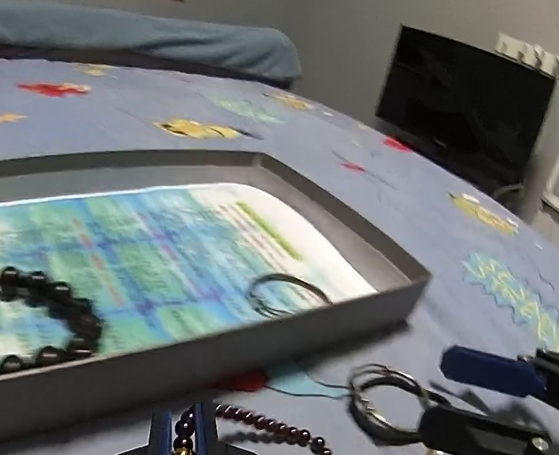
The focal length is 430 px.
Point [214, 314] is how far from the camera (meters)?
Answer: It's roughly 0.216 m from the lens.
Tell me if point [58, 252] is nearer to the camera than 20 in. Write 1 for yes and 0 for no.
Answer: 1
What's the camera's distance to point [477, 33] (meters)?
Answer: Maybe 1.598 m.
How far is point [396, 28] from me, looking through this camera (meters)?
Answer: The camera is 1.914 m from point [396, 28].
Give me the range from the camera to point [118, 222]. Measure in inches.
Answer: Its depth is about 10.5 in.
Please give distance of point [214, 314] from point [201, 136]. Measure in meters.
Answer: It comes to 0.361 m.
